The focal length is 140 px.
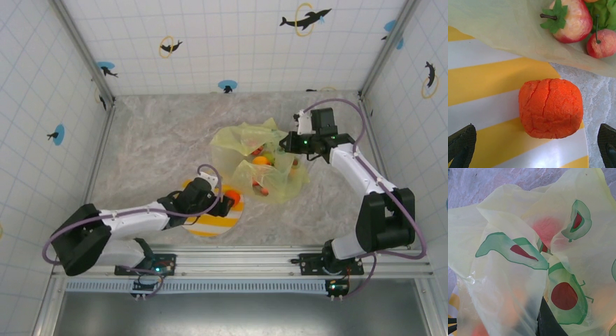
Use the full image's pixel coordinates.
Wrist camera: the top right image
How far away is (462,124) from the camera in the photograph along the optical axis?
0.125 metres

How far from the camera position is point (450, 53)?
5.35 inches

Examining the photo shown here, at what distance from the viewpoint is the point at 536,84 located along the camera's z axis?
116 mm

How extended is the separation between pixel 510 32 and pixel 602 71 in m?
0.151

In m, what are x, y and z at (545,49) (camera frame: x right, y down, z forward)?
(0.018, -0.047, 0.185)

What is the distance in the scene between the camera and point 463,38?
14.5 centimetres

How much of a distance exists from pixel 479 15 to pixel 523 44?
6.2cm

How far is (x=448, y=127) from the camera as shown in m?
0.120

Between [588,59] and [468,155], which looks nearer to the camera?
[468,155]

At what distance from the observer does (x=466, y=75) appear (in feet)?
0.448

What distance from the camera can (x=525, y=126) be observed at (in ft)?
0.388

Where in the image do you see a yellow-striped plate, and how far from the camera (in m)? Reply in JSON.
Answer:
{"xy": [465, 84], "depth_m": 0.134}

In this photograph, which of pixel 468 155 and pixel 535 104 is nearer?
pixel 468 155

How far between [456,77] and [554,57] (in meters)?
0.120

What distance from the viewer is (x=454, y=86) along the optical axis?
0.130 metres

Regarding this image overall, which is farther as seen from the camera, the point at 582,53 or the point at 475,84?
the point at 582,53

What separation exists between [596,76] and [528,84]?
0.436ft

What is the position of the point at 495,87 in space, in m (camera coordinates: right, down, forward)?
(-0.038, 0.003, 0.143)
